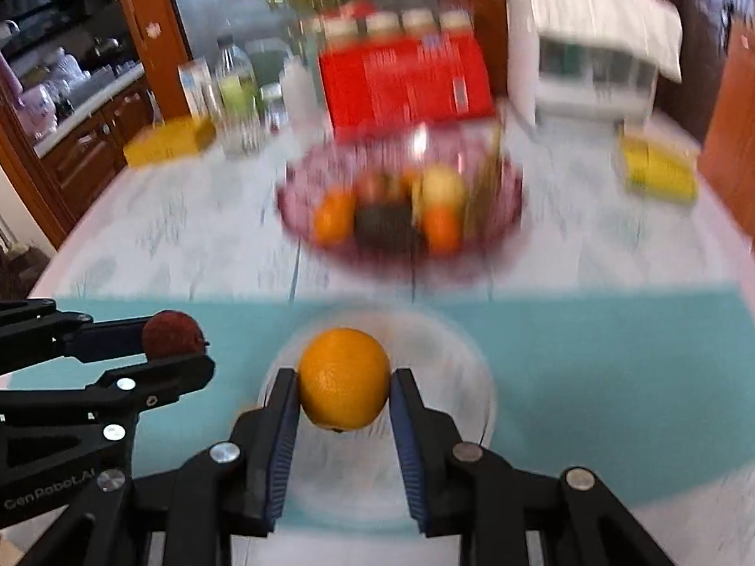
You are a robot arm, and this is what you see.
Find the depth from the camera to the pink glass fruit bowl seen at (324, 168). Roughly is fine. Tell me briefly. 48 centimetres or so.
